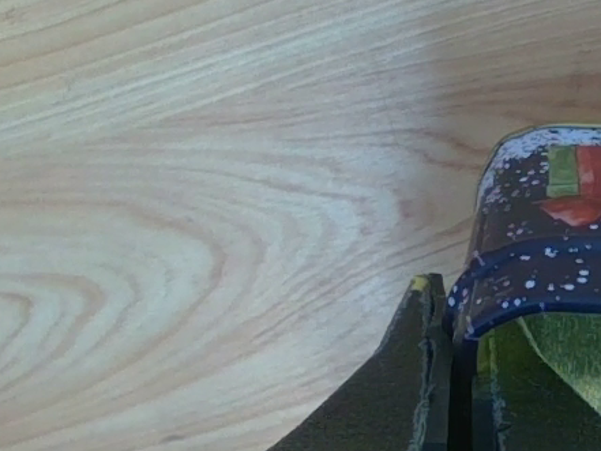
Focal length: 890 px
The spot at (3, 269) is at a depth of 0.22 meters.
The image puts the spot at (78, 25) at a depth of 0.20 meters.
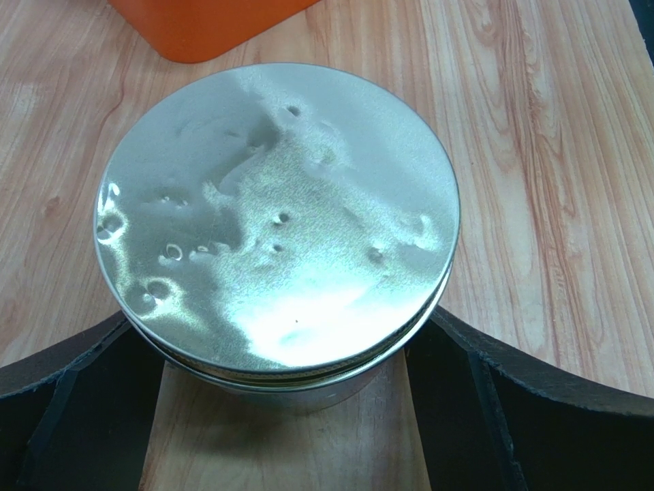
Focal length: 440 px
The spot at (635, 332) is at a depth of 0.16 meters.
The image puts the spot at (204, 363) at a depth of 0.08 meters.
